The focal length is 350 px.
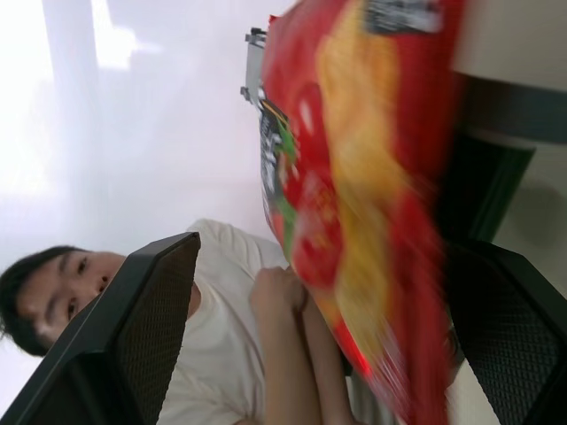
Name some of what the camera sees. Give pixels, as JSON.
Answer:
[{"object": "bag", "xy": [354, 203]}]

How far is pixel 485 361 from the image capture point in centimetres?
7.7

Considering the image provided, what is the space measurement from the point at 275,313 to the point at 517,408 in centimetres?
48.3

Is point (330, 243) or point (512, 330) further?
point (330, 243)

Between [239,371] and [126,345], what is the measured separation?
59.1cm

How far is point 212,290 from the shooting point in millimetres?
650

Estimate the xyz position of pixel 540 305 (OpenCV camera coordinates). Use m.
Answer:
(0.047, 0.017, 0.063)

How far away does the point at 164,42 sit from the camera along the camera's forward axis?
2.521 feet

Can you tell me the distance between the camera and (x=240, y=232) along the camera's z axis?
72.4cm

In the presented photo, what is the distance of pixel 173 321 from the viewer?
0.082 metres

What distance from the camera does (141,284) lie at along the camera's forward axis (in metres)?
0.069

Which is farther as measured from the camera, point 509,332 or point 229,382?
point 229,382

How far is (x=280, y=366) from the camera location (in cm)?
49.8

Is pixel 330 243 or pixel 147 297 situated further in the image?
pixel 330 243

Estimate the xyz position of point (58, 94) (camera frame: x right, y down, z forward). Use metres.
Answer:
(-0.511, -0.271, 0.786)

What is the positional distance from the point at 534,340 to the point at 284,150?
0.108 meters

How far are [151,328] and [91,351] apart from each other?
14 mm

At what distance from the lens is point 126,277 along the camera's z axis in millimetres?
72
